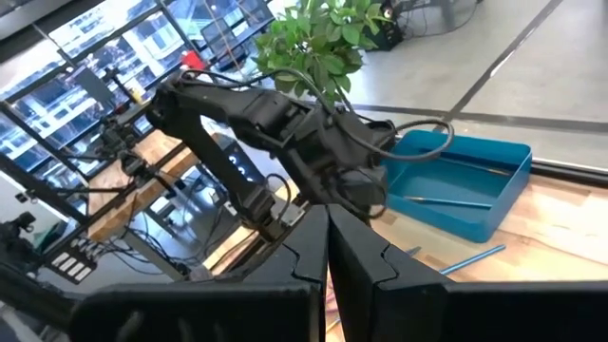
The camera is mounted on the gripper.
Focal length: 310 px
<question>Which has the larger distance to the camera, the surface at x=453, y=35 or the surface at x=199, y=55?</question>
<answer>the surface at x=199, y=55</answer>
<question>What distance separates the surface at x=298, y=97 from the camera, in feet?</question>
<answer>1.8 ft</answer>
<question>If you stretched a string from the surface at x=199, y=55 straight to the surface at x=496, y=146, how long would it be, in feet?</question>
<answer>14.3 ft</answer>
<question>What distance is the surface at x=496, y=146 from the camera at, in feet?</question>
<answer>1.8 ft</answer>
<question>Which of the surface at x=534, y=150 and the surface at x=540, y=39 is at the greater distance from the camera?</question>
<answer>the surface at x=540, y=39</answer>
